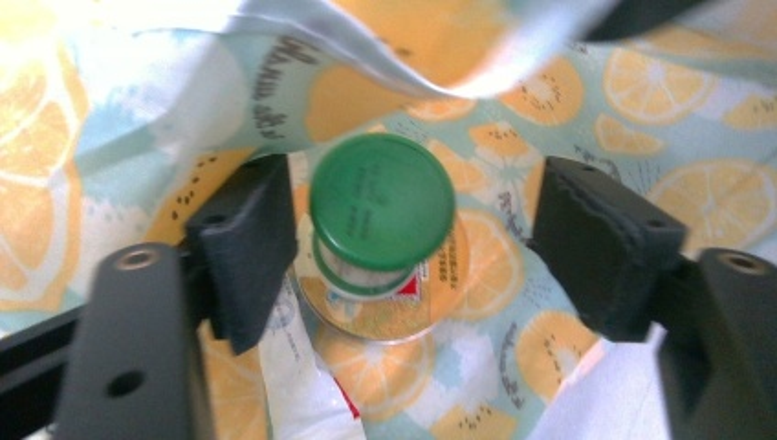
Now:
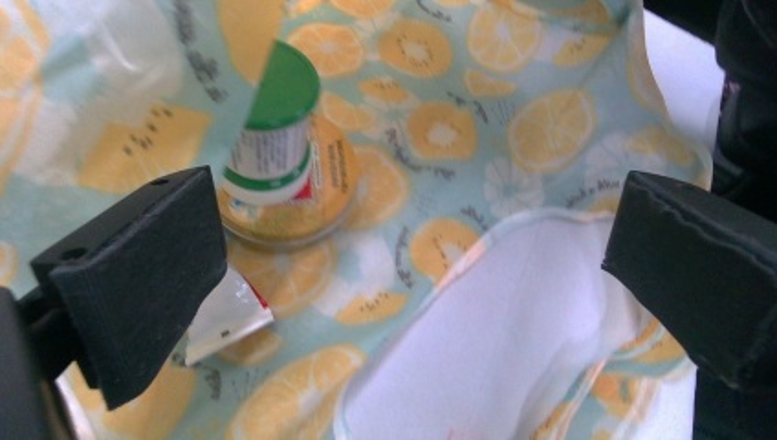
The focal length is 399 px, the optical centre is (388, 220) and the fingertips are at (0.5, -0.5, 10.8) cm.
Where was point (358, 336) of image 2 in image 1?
out of view
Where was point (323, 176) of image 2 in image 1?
[430, 266]
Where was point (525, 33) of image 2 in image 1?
[687, 79]
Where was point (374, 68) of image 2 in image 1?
[489, 111]
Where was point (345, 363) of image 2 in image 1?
out of view
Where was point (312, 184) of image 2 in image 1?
[417, 275]
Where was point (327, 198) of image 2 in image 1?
[433, 294]
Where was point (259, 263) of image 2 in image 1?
[348, 350]
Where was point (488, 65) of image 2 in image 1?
[628, 112]
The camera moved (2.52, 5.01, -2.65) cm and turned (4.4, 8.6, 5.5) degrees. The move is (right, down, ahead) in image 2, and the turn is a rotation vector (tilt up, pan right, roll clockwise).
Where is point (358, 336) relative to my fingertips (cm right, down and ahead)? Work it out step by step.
Same point in image 1: out of view, so can't triangulate
Depth by eye ≈ 17.0 cm
Right of the camera = (x − centre x) × depth / focal length = (358 − 388) × 17.0 / 399 = -1.3 cm
Down from the camera = (y − centre y) × depth / focal length = (336 − 220) × 17.0 / 399 = 4.9 cm
Offset = (right, down, depth) − fingertips = (-1.3, 4.9, 17.0) − (0.5, -0.5, 10.8) = (-1.8, 5.4, 6.2) cm
If I closed now, would that point be between the fingertips? no
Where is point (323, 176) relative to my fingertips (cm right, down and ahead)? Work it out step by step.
Same point in image 1: (430, 266)
Lens distortion: small
With the camera's turn undone = (430, 266) rotated by (-4.4, -8.6, -5.5) degrees = (376, 296)
Disparity in y = 296 − 176 = 120 px
Pixels from centre = 296 − 220 = 76 px
Depth = (focal length × move down − pixels from centre × move ahead) / disparity = (399 × 5.01 − 76 × (-2.65)) / 120 = (1998.99 − (-201.4)) / 120 = 2200.39 / 120 = 18.3 cm
Right of the camera = (x − centre x) × depth / focal length = (323 − 388) × 18.3 / 399 = -3.0 cm
Down from the camera = (y − centre y) × depth / focal length = (176 − 220) × 18.3 / 399 = -2.0 cm
Offset = (right, down, depth) − fingertips = (-3.0, -2.0, 18.3) − (0.5, -0.5, 10.8) = (-3.5, -1.5, 7.5) cm
If I closed now, would that point be between the fingertips? no
